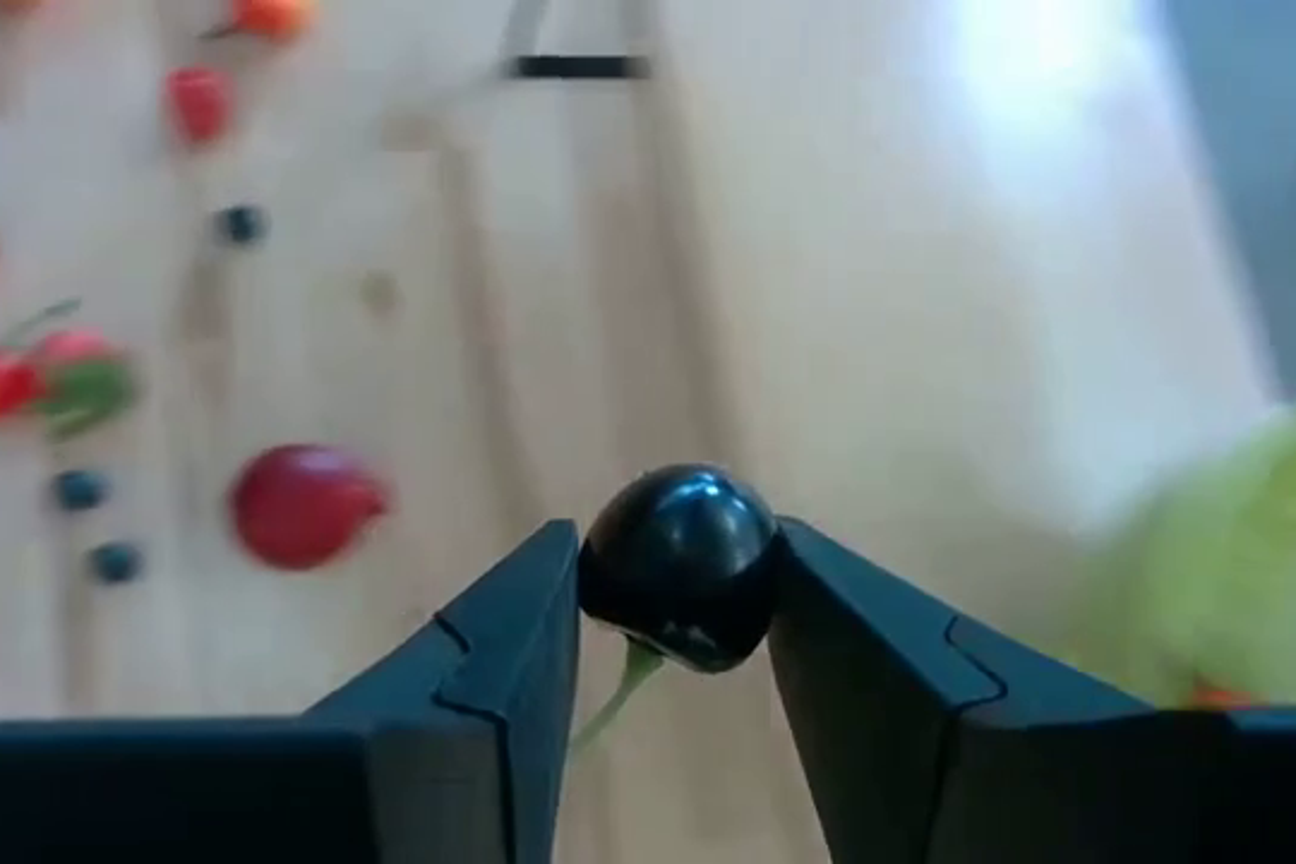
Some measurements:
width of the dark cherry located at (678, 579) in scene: 1 inch
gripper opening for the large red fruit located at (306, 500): 2 inches
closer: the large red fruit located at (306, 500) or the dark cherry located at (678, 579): the dark cherry
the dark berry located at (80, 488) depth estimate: 11 inches
